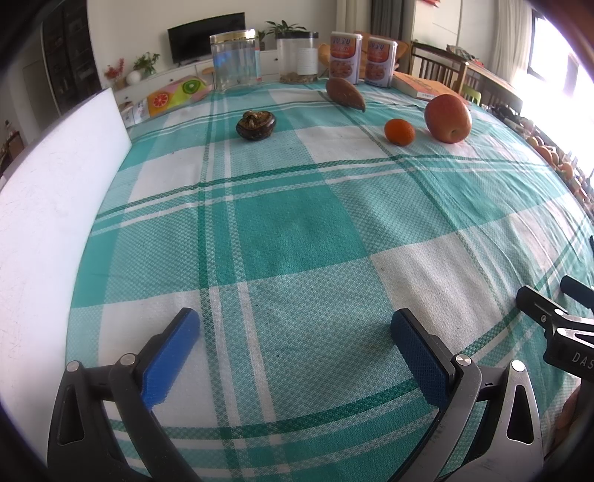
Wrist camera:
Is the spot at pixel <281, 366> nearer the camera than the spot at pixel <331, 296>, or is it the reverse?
The spot at pixel <281, 366>.
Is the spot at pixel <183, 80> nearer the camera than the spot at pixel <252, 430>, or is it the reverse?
The spot at pixel <252, 430>.
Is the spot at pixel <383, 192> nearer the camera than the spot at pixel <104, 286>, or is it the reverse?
The spot at pixel <104, 286>.
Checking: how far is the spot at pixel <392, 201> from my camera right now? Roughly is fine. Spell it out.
Sixteen centimetres.
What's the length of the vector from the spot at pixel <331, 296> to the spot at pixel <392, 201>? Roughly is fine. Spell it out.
Nine centimetres.
